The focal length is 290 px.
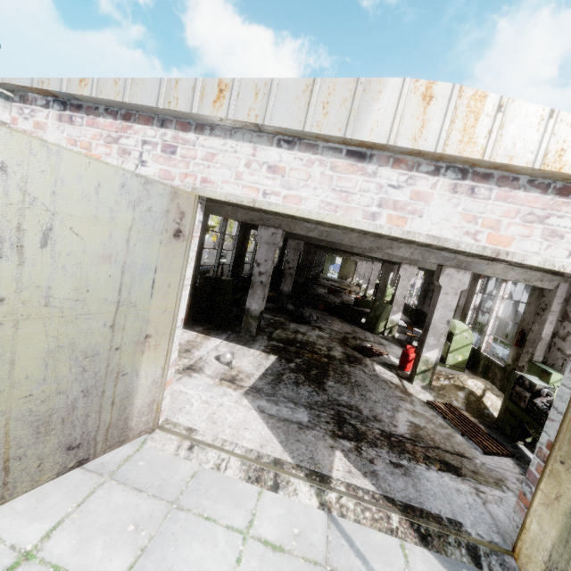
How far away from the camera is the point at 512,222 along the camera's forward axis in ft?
11.7

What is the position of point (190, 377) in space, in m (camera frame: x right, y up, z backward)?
(-2.20, -2.14, -6.60)

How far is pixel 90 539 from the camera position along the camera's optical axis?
3.08 m

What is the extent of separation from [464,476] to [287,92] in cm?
710

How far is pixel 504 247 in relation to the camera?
3.59 m

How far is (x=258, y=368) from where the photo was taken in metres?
7.91

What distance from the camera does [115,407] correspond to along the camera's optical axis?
13.0ft

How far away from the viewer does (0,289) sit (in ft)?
8.64

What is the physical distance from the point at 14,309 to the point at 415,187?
4661mm

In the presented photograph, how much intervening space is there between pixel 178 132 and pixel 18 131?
213 cm

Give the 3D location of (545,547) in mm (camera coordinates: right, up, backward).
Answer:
(3126, -3147, -3432)

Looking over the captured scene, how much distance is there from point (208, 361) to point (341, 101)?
6530 millimetres

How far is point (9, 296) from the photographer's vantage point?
2699mm

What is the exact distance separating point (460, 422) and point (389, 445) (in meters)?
2.77

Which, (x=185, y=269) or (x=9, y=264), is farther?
(x=185, y=269)

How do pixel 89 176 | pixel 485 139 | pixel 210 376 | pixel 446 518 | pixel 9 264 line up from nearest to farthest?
pixel 9 264 → pixel 89 176 → pixel 485 139 → pixel 446 518 → pixel 210 376

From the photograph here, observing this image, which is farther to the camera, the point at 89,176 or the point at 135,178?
the point at 135,178

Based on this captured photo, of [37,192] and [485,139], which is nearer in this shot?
[37,192]

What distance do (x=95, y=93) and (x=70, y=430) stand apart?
4.63 metres

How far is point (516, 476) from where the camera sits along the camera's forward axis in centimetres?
569

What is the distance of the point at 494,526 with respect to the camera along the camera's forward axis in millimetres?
4344

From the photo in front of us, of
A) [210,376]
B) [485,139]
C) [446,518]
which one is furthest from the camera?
[210,376]

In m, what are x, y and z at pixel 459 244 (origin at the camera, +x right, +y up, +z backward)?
(2.24, 0.53, -3.67)
